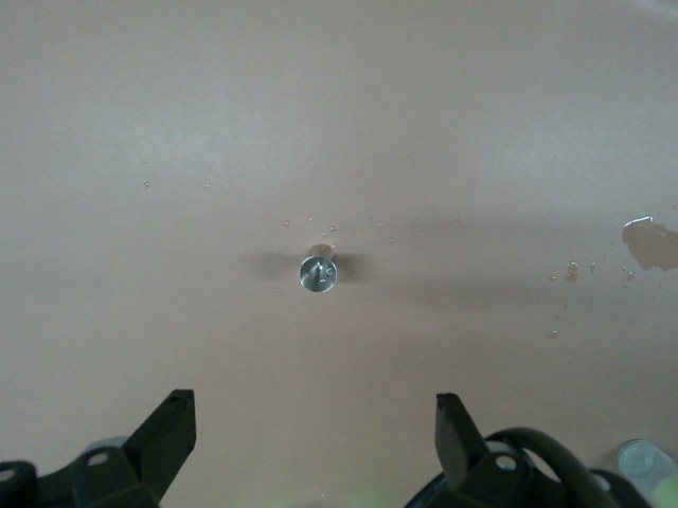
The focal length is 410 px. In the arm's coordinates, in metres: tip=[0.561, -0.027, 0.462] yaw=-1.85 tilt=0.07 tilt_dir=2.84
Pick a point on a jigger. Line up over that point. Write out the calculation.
Jigger: pixel (318, 273)
Where the gripper would land: (336, 251)
Error right in the picture ≈ -0.021 m
Error up in the picture ≈ -0.012 m
Picture right, in the arm's axes = (cos(yaw), sin(yaw)) = (cos(-1.85), sin(-1.85)) = (-0.276, -0.961)
Picture up, in the arm's axes = (-sin(yaw), cos(yaw)) = (0.961, -0.276)
Move = error right × picture right + error up × picture up = -0.021 × (-0.276, -0.961) + (-0.012) × (0.961, -0.276) = (-0.006, 0.023) m
Goal = tip + move = (0.561, -0.027) + (-0.006, 0.023) = (0.555, -0.004) m
Distance to move = √((-0.006)² + 0.023²) = 0.024 m
Lined up to begin with (within 0.02 m)? 0.024 ≥ 0.02, so no
